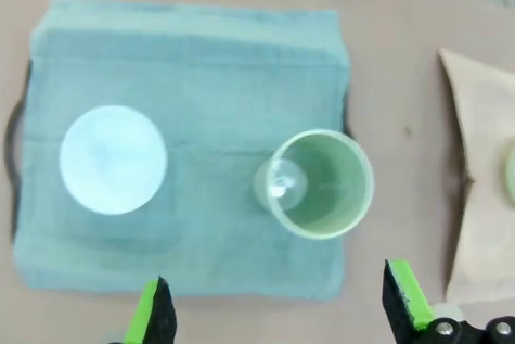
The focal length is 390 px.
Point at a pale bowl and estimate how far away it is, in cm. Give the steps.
Location: (112, 160)
Endpoints: (113, 105), (113, 214)
Size in pixels = 214 - 105 = 109 px
True size ~ 12.4 cm
Depth = focal length * true size / size in pixels = 390 * 12.4 / 109 = 44.4 cm
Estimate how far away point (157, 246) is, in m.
0.43
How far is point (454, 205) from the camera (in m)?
0.55
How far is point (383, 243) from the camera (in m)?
0.52
